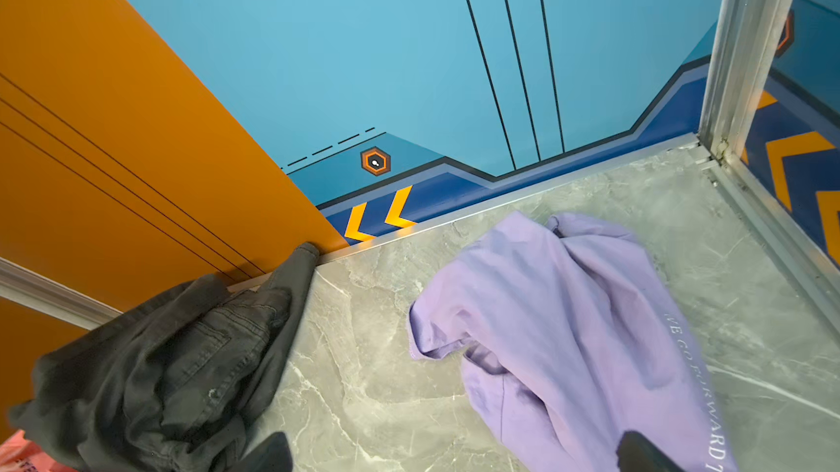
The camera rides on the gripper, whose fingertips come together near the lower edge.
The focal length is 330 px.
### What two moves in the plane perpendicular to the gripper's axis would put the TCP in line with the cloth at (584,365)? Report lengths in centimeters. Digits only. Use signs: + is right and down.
11, 11

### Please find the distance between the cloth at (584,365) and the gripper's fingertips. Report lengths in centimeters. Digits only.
21

